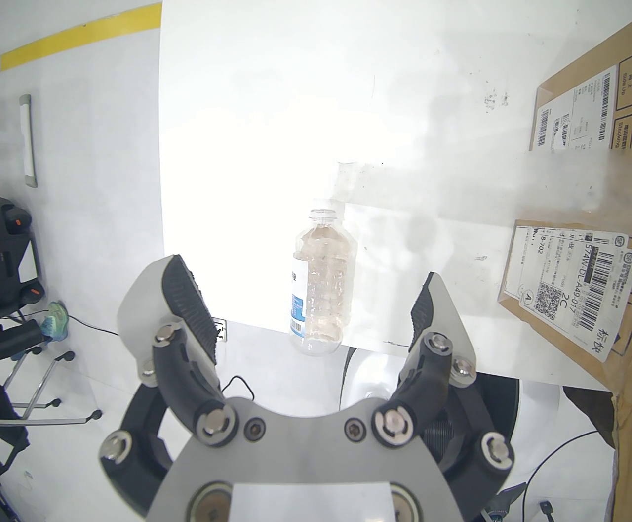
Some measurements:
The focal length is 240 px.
**Question:** The surface at x=354, y=296 further away than the surface at x=519, y=314?
[a] No
[b] Yes
**Answer:** b

**Question:** The surface at x=482, y=150 is how far from the camera?
[a] 24.2 centimetres
[b] 11.3 centimetres
[c] 5.3 centimetres
**Answer:** a

**Question:** What's the camera depth reading for the surface at x=423, y=62?
[a] 23.4 centimetres
[b] 15.3 centimetres
**Answer:** a

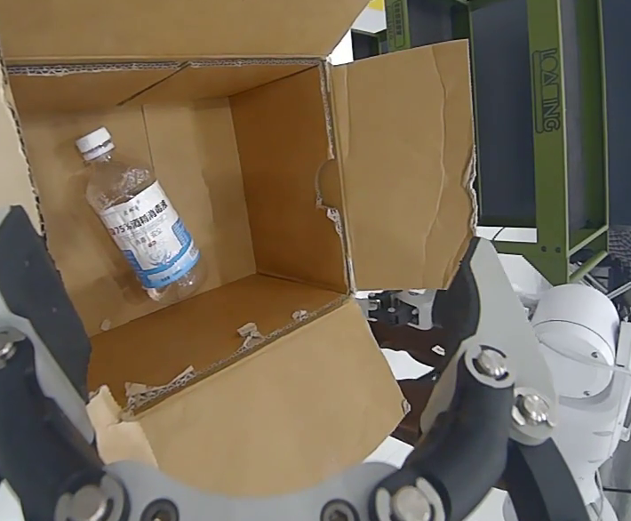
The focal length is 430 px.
**Question:** The surface at x=425, y=181 further away than the surface at x=17, y=154?
[a] No
[b] Yes
**Answer:** b

**Question:** The surface at x=471, y=487 is how far from the camera?
[a] 7.3 centimetres
[b] 19.9 centimetres
[c] 12.1 centimetres
**Answer:** a

**Question:** What's the camera depth reading for the surface at x=456, y=16?
[a] 71.0 centimetres
[b] 124.3 centimetres
**Answer:** b

